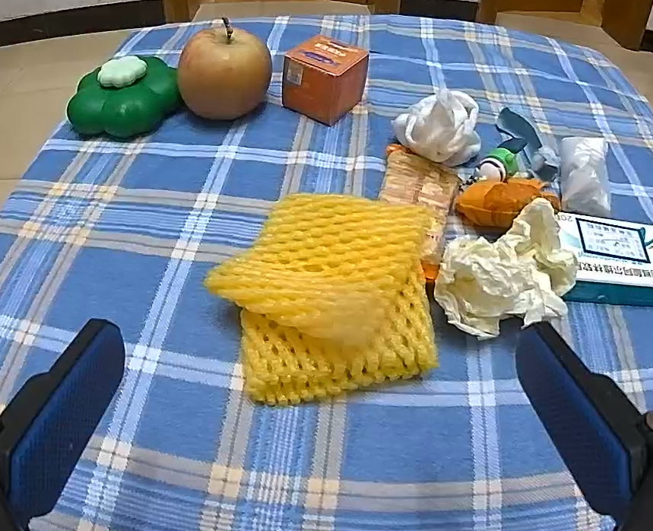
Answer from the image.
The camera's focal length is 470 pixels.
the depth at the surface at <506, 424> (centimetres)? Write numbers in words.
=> Nineteen centimetres
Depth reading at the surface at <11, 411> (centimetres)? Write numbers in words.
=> Seven centimetres
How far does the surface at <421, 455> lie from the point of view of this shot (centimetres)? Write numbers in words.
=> Eighteen centimetres
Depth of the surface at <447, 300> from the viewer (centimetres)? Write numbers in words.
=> Twenty centimetres
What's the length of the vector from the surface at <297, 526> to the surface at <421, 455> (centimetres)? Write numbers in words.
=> Six centimetres
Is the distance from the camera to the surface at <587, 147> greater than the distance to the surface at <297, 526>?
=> Yes
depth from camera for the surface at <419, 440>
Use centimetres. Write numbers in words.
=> Eighteen centimetres
